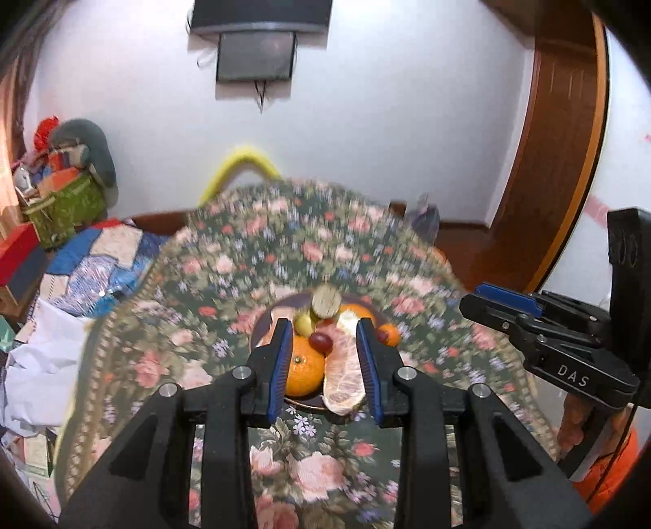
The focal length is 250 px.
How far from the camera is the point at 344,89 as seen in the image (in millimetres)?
1181

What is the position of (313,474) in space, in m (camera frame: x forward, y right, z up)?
(0.184, -0.013, -0.212)

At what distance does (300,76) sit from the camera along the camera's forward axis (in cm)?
108.4

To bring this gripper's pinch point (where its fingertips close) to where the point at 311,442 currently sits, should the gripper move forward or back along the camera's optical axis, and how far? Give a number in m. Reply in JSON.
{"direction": "forward", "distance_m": 0.088}

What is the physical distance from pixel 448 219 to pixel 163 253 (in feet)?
6.852

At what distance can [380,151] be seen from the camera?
4.839 feet

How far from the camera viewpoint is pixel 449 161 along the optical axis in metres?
1.616

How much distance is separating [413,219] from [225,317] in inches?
55.01

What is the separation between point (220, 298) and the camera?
39.7cm

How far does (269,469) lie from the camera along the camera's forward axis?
0.183 m

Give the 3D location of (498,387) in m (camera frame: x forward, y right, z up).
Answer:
(0.286, 0.269, -0.195)

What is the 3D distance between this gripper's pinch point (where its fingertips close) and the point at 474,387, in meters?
0.083

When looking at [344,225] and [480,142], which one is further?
[480,142]

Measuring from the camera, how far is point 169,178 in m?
1.236

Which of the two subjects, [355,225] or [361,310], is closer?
[361,310]

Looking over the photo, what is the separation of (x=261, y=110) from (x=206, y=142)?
35.6cm

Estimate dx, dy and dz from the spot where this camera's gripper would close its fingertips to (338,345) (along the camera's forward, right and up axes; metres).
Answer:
(0.129, 0.014, -0.055)

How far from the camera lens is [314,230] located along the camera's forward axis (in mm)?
568

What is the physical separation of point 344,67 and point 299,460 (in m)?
1.581

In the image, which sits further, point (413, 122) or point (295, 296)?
point (413, 122)

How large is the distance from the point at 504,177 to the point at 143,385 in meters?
2.555

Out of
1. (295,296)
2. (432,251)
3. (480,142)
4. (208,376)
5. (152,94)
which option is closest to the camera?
(208,376)

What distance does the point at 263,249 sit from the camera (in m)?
0.502

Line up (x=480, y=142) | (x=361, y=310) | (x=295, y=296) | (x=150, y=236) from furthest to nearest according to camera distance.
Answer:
(x=480, y=142) > (x=150, y=236) > (x=295, y=296) > (x=361, y=310)

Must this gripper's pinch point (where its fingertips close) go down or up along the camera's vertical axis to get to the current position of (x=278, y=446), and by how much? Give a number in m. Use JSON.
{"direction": "down", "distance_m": 0.157}

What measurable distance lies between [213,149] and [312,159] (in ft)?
1.946

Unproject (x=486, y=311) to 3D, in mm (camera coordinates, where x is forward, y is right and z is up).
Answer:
(140, 107, -33)
